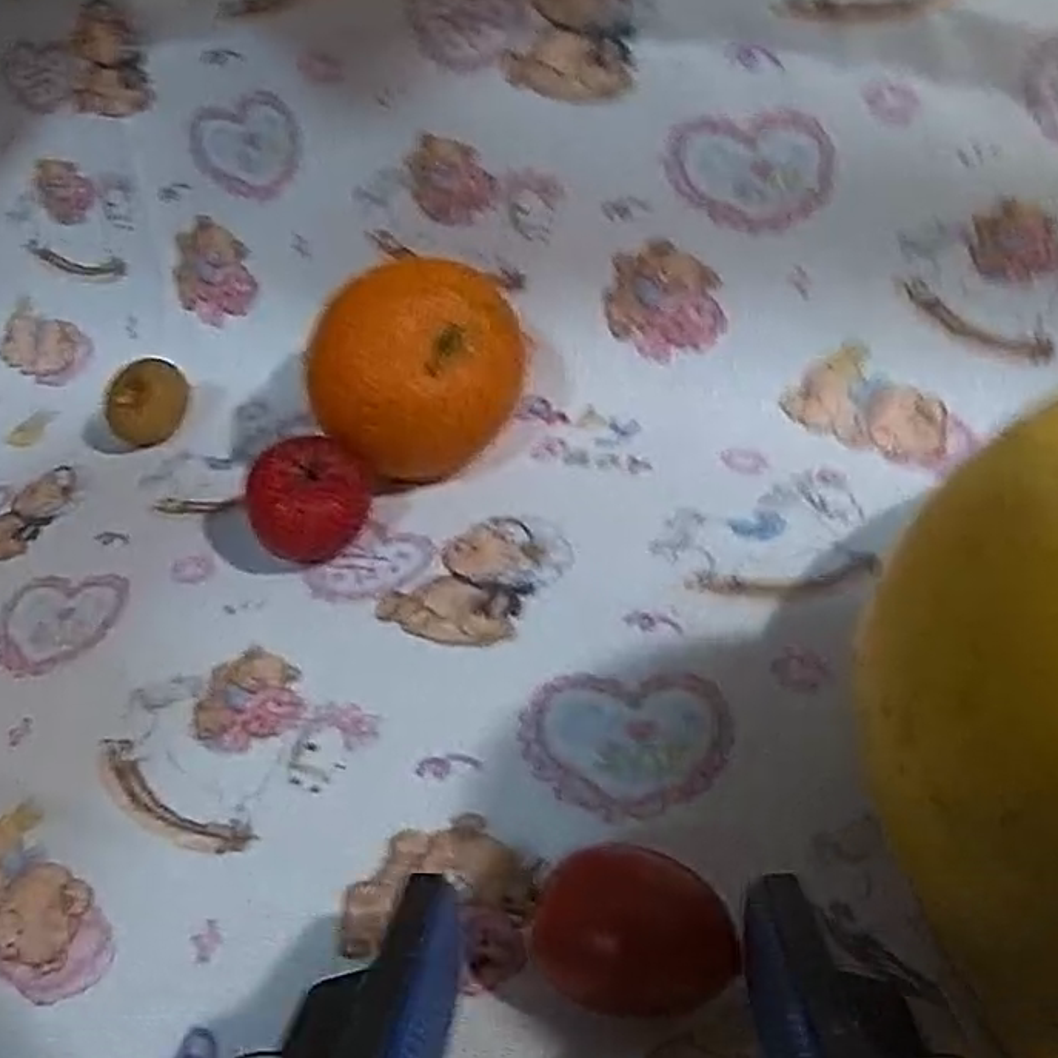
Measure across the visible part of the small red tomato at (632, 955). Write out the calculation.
Physical size ≈ 2.4 cm
Edges: (632, 844), (632, 1020)
Size in the image = 1020 - 844 = 176 px
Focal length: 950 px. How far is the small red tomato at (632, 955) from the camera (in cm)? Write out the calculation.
Distance from the camera = focal length × physical size / size in the image = 950 × 2.4 / 176 = 13.0 cm
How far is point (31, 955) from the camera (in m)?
0.134
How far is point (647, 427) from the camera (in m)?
0.224
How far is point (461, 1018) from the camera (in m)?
0.129
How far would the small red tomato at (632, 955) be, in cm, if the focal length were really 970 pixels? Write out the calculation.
Distance from the camera = focal length × physical size / size in the image = 970 × 2.4 / 176 = 13.2 cm
